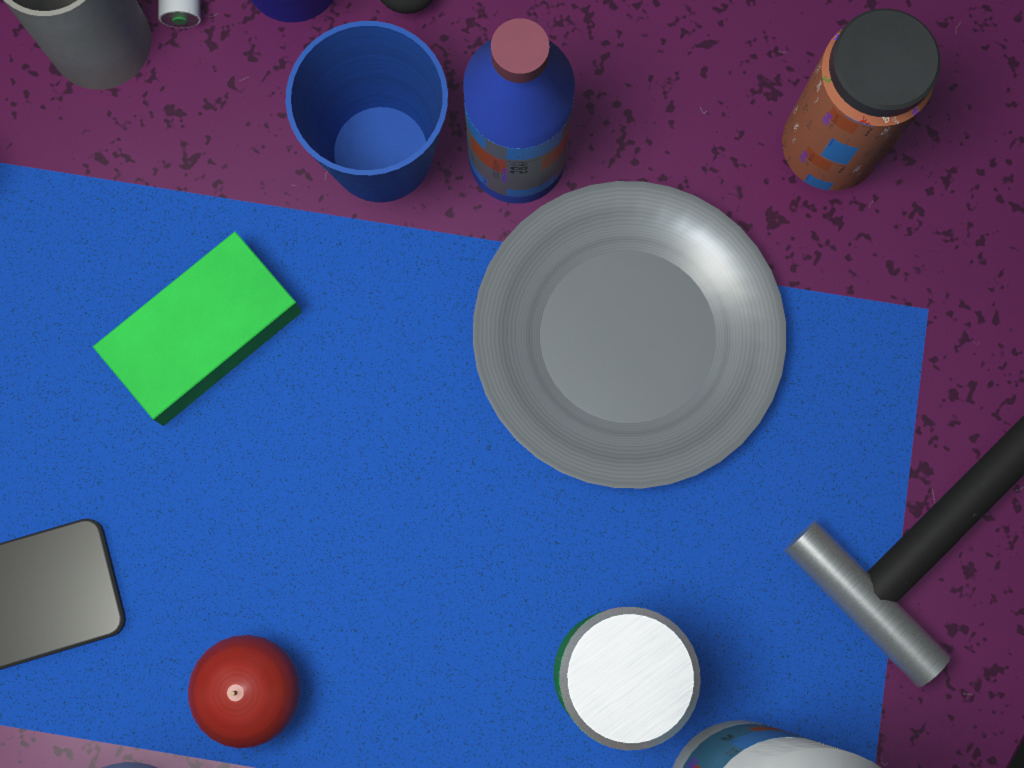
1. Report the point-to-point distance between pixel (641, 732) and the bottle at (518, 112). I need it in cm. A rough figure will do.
33 centimetres
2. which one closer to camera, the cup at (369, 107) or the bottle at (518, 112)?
The bottle
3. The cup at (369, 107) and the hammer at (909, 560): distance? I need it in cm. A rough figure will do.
43 centimetres
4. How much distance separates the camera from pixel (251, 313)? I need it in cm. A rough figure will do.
89 centimetres
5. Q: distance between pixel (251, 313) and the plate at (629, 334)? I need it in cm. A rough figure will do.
23 centimetres
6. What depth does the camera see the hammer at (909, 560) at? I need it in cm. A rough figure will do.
87 centimetres
